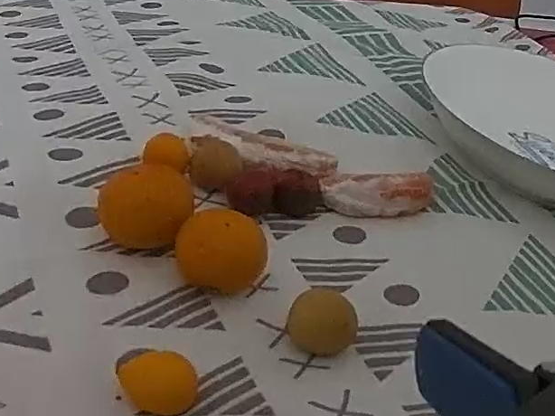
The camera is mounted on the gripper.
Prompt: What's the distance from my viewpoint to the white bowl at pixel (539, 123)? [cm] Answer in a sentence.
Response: In camera coordinates, the white bowl at pixel (539, 123) has a depth of 45.7 cm.

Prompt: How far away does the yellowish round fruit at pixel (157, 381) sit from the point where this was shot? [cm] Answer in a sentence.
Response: The yellowish round fruit at pixel (157, 381) is at a depth of 22.3 cm.

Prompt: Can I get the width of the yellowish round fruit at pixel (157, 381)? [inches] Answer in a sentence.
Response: Side to side, the width of the yellowish round fruit at pixel (157, 381) is about 1.1 in.

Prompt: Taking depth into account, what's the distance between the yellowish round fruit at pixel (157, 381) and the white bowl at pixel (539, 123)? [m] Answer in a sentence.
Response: Going straight from the yellowish round fruit at pixel (157, 381) to the white bowl at pixel (539, 123) covers 0.371 m.

